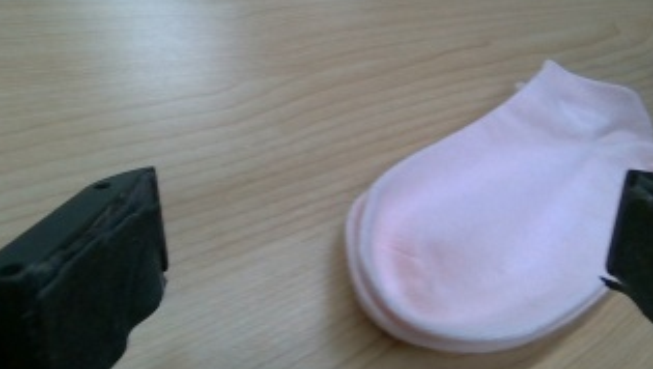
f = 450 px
depth of the spot at column 513, row 235
Reply in plain English. -> Close to 162 mm.
How far apart, point to point, are the spot at column 106, row 324 and the spot at column 645, row 54? Reply in plain English. -> Looks like 358 mm.
The spot at column 645, row 54: less than 100 mm from camera? -> nope
